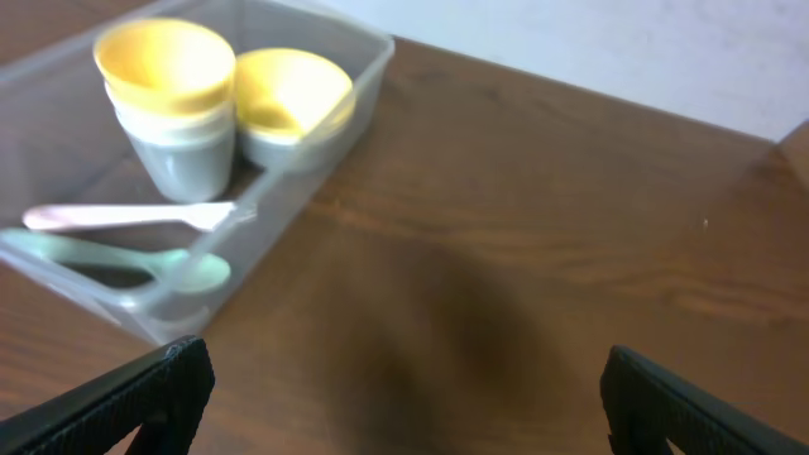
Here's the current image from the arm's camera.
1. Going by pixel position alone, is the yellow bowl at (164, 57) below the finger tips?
No.
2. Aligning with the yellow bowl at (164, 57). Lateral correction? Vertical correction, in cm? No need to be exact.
Approximately 16cm to the left and 6cm up.
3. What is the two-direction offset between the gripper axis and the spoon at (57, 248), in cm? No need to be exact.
To center the spoon at (57, 248) on the tool axis, the gripper moves 25cm to the left and 6cm down.
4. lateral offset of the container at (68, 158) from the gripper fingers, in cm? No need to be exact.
27cm to the left to line up with the container at (68, 158).
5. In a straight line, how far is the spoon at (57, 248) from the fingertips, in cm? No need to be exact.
About 31cm.
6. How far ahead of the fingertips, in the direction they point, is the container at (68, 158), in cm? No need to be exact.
25cm forward.
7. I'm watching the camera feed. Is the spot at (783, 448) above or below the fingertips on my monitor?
The spot at (783, 448) appears below the fingertips in the frame.
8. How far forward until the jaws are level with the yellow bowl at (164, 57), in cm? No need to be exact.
Around 23cm forward.
